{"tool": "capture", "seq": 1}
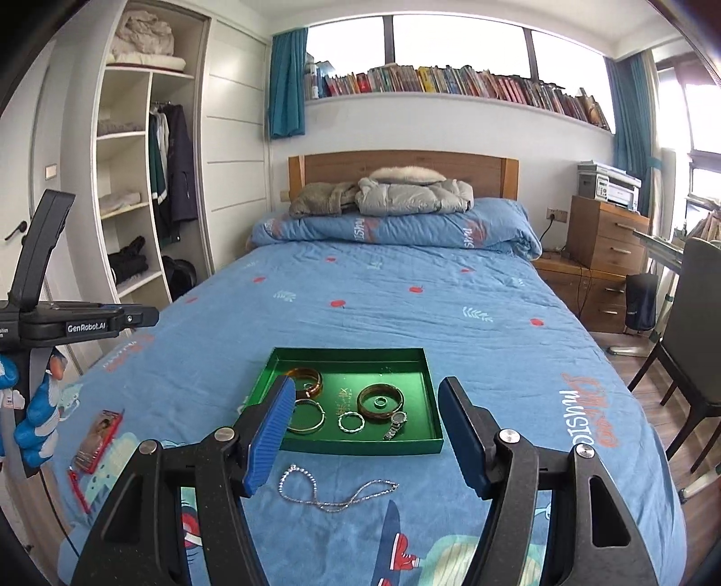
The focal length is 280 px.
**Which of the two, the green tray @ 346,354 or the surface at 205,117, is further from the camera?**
Of the green tray @ 346,354 and the surface at 205,117, the one farther from the camera is the surface at 205,117.

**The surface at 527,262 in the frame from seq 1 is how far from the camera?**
The surface at 527,262 in the frame from seq 1 has a depth from the camera of 1.188 m.

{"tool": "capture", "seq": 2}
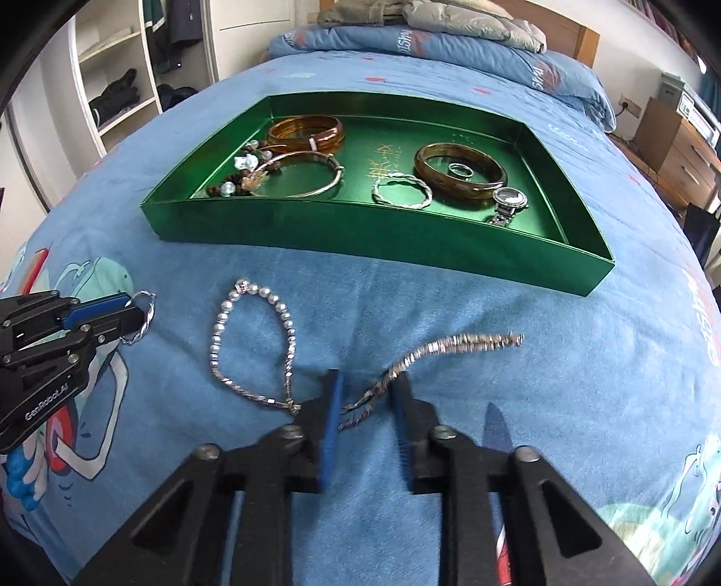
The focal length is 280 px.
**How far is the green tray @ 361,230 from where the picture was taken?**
The estimated depth of the green tray @ 361,230 from the camera is 0.132 m.

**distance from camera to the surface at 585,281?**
The photo places the surface at 585,281 at a depth of 0.128 m.

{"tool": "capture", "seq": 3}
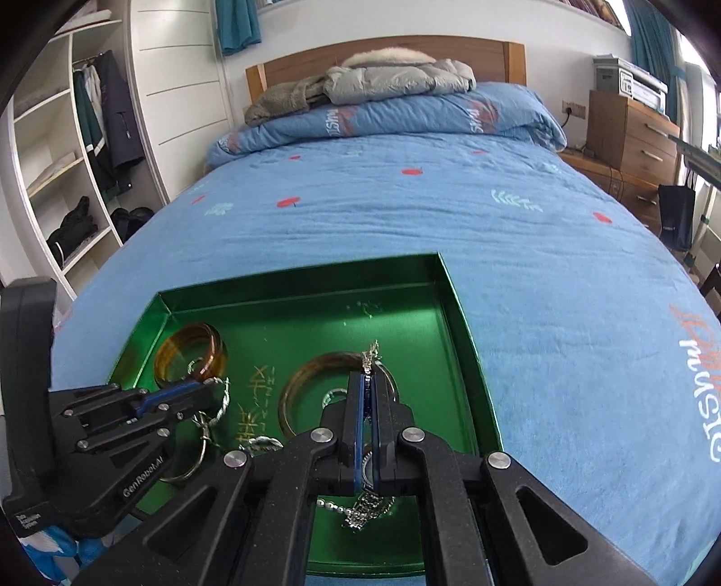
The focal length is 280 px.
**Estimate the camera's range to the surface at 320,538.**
The surface at 320,538 sits 0.109 m from the camera.

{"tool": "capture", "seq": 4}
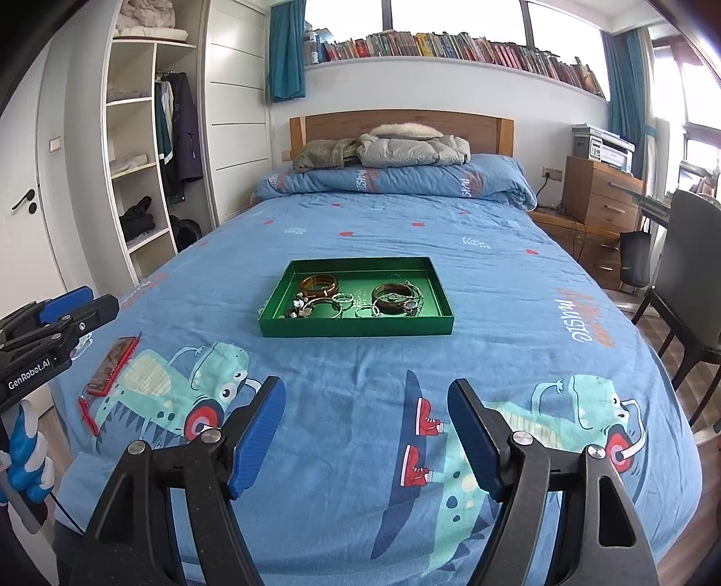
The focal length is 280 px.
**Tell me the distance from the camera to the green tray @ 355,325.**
The photo places the green tray @ 355,325 at a depth of 0.406 m.

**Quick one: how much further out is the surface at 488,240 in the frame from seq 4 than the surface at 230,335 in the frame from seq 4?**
Subtracting the depth of the surface at 230,335 in the frame from seq 4 from that of the surface at 488,240 in the frame from seq 4 gives 0.355 m.

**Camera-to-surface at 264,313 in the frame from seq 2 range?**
The estimated depth of the surface at 264,313 in the frame from seq 2 from the camera is 0.128 m.

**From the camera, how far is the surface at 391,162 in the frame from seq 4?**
The surface at 391,162 in the frame from seq 4 sits 1.290 m from the camera.

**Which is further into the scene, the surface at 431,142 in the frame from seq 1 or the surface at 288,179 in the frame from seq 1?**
Given the surface at 431,142 in the frame from seq 1 and the surface at 288,179 in the frame from seq 1, the farther one from the lens is the surface at 288,179 in the frame from seq 1.

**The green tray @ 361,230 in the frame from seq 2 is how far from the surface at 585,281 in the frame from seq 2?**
distance from the surface at 585,281 in the frame from seq 2 to the green tray @ 361,230 in the frame from seq 2 is roughly 0.135 m

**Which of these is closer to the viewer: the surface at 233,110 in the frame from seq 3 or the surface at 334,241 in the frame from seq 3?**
Of the surface at 233,110 in the frame from seq 3 and the surface at 334,241 in the frame from seq 3, nearest the camera position is the surface at 334,241 in the frame from seq 3.

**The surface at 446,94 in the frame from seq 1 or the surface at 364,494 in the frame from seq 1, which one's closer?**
The surface at 364,494 in the frame from seq 1 and the surface at 446,94 in the frame from seq 1 differ in depth, and the closer of them is the surface at 364,494 in the frame from seq 1.

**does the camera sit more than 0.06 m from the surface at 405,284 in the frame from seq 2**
Yes.

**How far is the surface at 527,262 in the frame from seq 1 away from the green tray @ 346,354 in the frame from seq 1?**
The Euclidean distance from the surface at 527,262 in the frame from seq 1 to the green tray @ 346,354 in the frame from seq 1 measures 1.096 m.

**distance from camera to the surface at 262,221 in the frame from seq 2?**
The surface at 262,221 in the frame from seq 2 has a depth from the camera of 0.134 m.

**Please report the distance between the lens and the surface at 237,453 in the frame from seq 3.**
The camera sees the surface at 237,453 in the frame from seq 3 at a depth of 0.065 m.

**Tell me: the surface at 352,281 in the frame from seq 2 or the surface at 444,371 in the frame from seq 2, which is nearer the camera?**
Out of the surface at 352,281 in the frame from seq 2 and the surface at 444,371 in the frame from seq 2, closest to the camera is the surface at 444,371 in the frame from seq 2.

